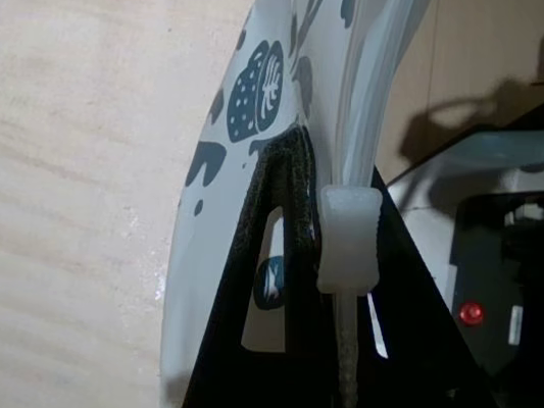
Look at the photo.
Operator: Work out how far point 515,17 is from the camera's viewpoint.
Robot: 1.087 m
Operator: Okay, point 486,174 versus point 141,215: which one's closer to the camera?
Robot: point 141,215
Operator: Q: distance between point 507,110 and point 489,245?
Robot: 0.379 m
Operator: What is the distance between the camera and point 113,277?
Robot: 0.237 m
